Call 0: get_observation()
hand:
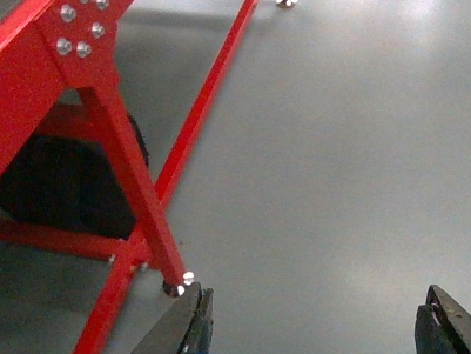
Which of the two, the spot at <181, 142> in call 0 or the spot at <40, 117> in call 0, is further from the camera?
spot at <181, 142> in call 0
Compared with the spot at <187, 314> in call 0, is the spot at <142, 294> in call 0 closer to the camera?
no
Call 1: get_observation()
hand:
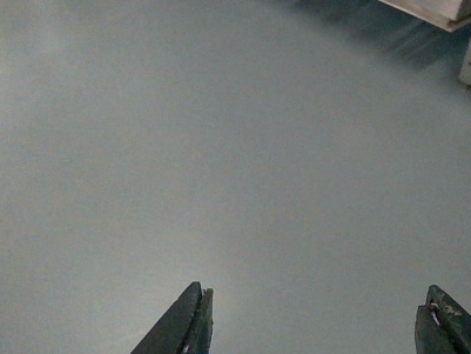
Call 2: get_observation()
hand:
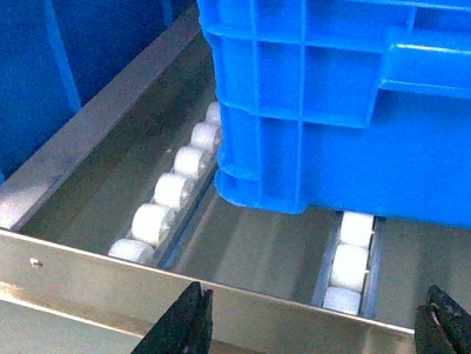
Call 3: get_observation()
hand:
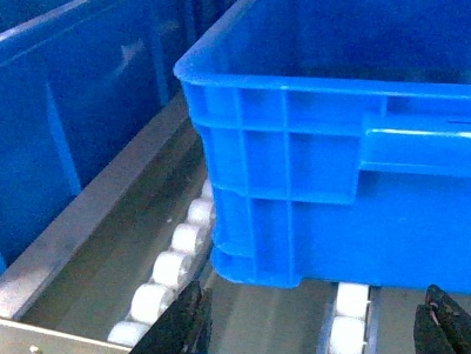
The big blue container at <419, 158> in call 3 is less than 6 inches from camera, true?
no
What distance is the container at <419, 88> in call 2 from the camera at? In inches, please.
8.9
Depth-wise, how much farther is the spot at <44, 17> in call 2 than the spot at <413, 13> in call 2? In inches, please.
6.2
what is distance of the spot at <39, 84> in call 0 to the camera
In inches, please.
21.2
